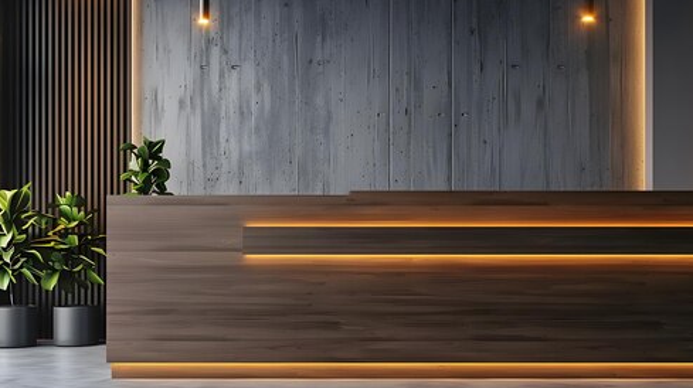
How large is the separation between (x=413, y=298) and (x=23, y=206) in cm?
319

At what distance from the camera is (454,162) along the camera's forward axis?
764 cm

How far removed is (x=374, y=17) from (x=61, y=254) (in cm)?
290

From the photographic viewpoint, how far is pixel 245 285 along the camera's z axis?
579 centimetres

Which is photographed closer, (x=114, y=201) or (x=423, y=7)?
(x=114, y=201)

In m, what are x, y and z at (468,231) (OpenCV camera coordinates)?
(0.68, 0.21, 5.68)

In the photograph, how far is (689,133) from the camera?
281 inches

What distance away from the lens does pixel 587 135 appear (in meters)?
7.57

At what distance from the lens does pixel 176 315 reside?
5.80 meters

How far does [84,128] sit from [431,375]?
12.0 feet

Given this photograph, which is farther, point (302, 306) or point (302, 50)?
point (302, 50)

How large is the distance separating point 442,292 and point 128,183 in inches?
128

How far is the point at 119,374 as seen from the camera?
5.85 m

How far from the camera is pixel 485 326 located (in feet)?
18.8

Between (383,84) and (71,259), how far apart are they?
268 cm

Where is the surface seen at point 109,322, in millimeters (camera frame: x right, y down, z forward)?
(-1336, 725, 5812)

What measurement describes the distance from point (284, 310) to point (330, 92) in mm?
2419

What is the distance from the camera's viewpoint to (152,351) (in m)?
5.79

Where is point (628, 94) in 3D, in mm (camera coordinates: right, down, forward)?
(2086, -739, 7551)

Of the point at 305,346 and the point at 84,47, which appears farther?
the point at 84,47

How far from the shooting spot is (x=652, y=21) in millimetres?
7211
